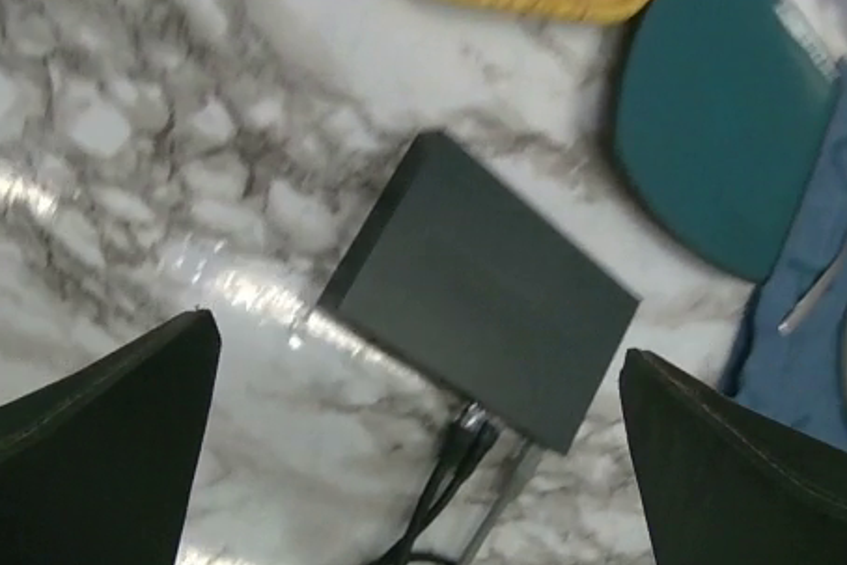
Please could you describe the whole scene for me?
A flat, dark rectangular box with cables attached lies on a grey and white marble-patterned surface, between two dark gripper fingers. A teal object with a rounded edge and some blue fabric are at the right, and part of a yellow object shows at the top. Bright reflections shine on the glossy surface to the left.
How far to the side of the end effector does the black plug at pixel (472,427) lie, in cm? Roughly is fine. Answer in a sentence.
The left/right displacement of the black plug at pixel (472,427) relative to the tool tip is 2 cm right.
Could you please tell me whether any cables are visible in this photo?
Yes, there are cables near the bottom of the photo.
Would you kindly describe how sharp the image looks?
Somewhat soft and blurry.
